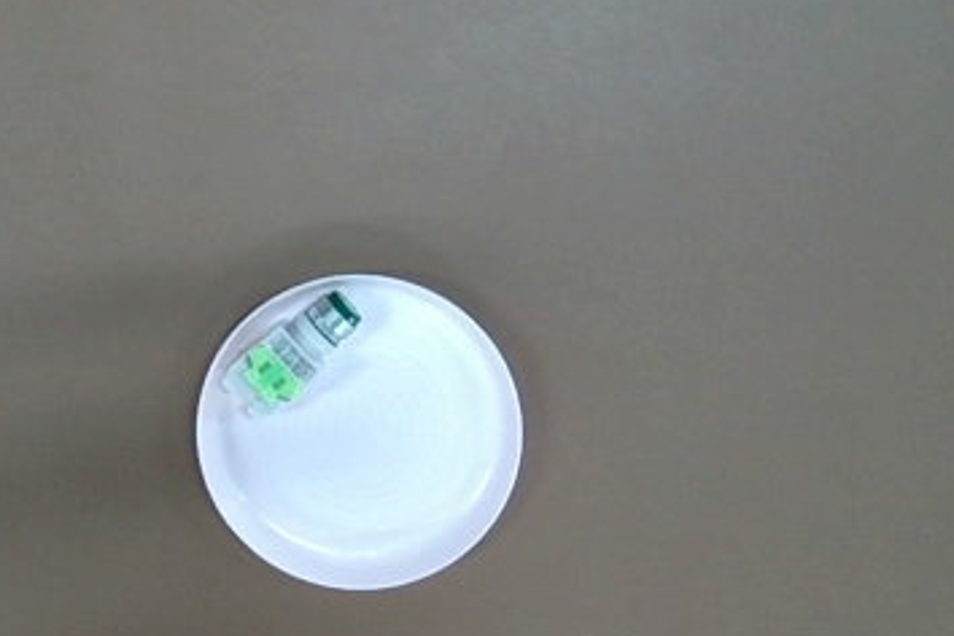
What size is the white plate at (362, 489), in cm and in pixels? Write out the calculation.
Real size: about 18.5 cm
Edges: (198, 432), (521, 432)
Size in the image = 521 - 198 = 323 px
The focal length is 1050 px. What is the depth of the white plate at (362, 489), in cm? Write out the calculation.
Depth = focal length * real size / size in the image = 1050 * 18.5 / 323 = 60.1 cm
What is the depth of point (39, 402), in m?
0.615
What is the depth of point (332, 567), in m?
0.612
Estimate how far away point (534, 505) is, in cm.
61.1
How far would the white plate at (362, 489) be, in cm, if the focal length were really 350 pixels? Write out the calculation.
Depth = focal length * real size / size in the image = 350 * 18.5 / 323 = 20.0 cm
